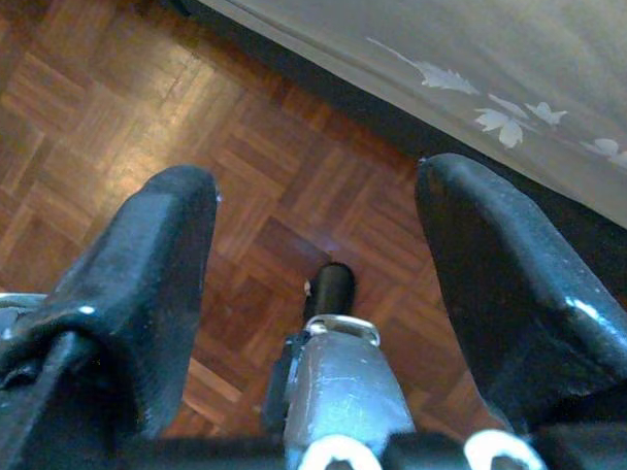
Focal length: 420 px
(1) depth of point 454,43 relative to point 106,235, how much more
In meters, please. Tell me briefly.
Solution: Roughly 0.198m farther from the camera.
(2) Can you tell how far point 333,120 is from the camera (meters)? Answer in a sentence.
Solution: The depth is 0.648m.
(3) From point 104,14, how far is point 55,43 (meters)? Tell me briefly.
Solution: ~0.099m
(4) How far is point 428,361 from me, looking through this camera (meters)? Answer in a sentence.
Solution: Point 428,361 sits about 0.668m away.
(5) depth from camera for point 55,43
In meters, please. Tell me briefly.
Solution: 0.686m from the camera.
